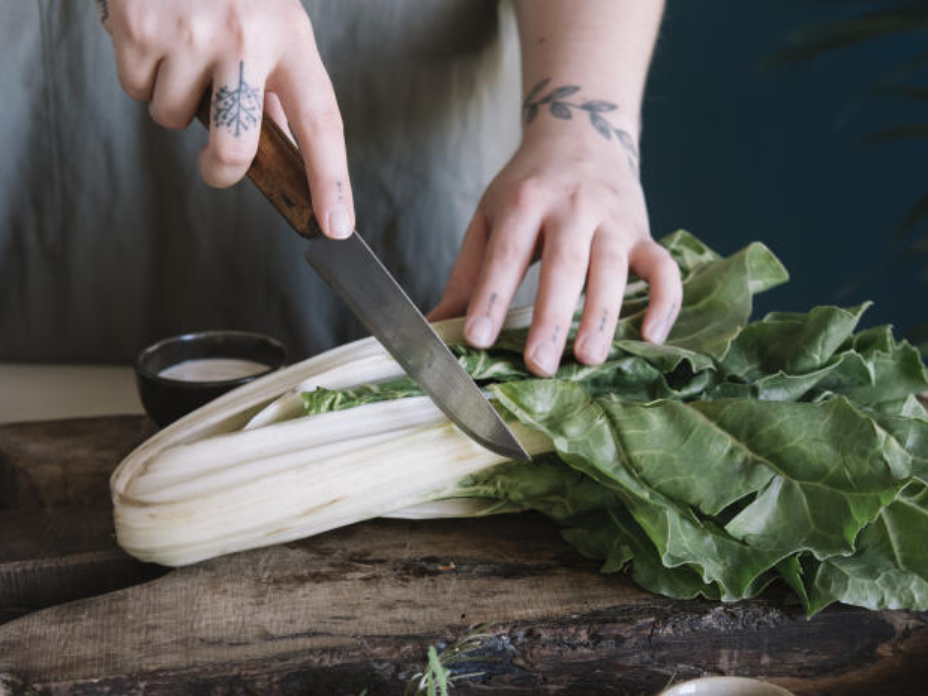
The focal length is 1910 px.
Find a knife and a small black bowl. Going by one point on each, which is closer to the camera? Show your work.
Knife: pixel (375, 296), depth ~ 86.5 cm
Small black bowl: pixel (195, 381), depth ~ 95.6 cm
Compare the depths: 86.5 < 95.6
Answer: knife
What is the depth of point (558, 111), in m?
1.012
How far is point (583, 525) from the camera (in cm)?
89.8
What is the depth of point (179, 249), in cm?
116.4
